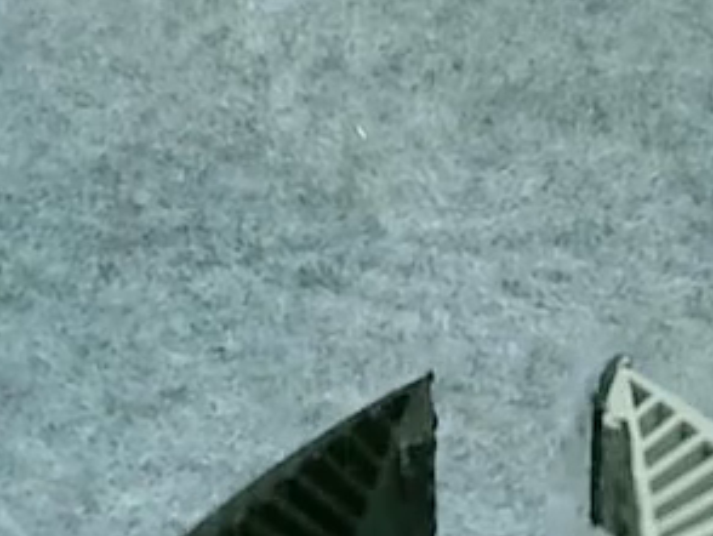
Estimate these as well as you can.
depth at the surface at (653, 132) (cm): 18.7
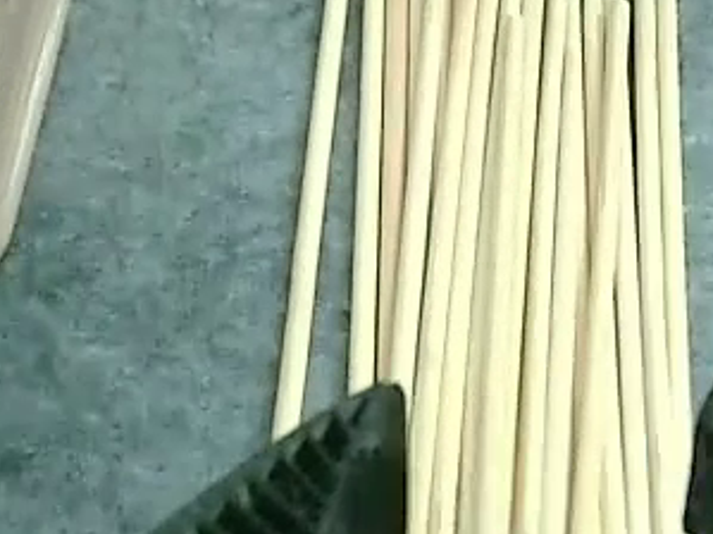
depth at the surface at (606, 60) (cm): 26.9
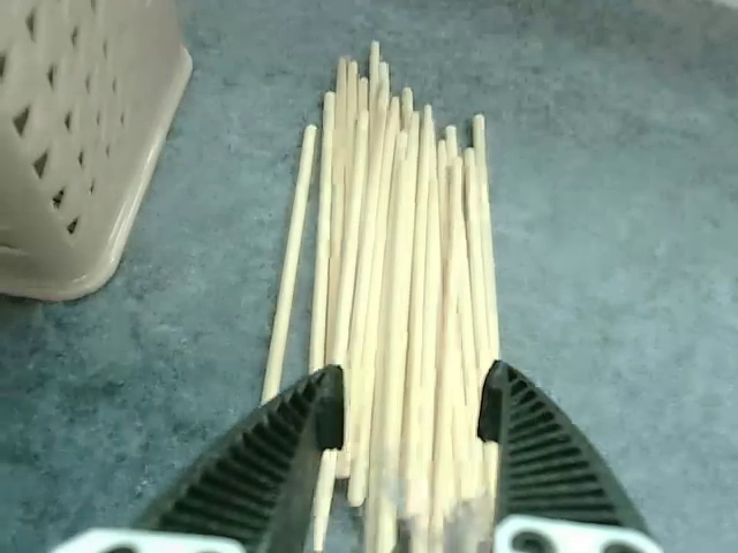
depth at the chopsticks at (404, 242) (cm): 23.0
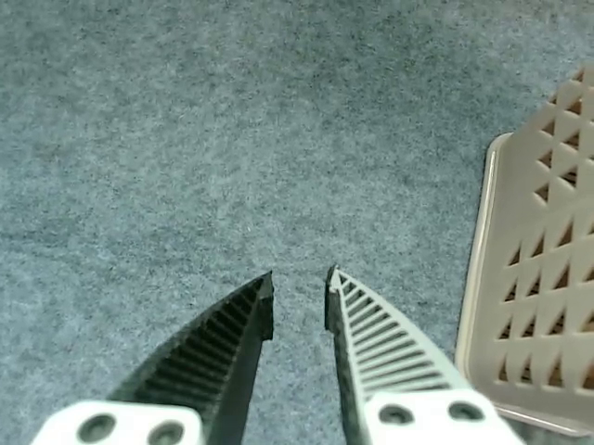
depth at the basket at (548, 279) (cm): 14.4
